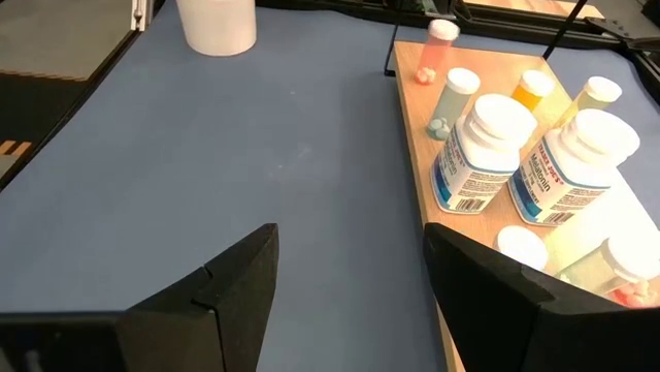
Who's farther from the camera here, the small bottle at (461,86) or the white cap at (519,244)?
the small bottle
